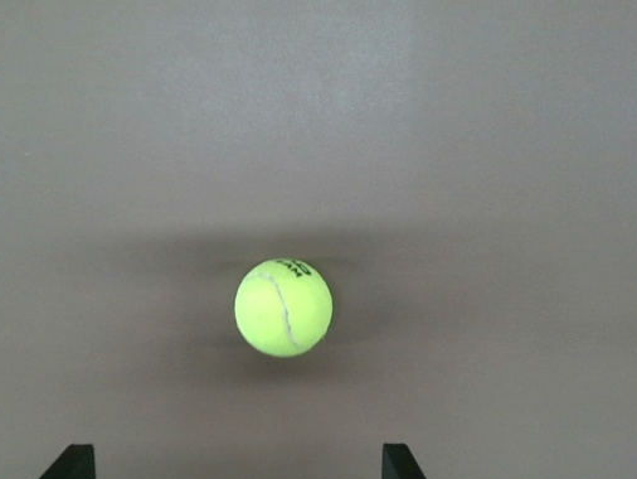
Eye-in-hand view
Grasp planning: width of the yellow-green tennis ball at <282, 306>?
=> approximately 6.5 centimeters
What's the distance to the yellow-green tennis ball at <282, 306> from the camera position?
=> approximately 30.9 centimeters
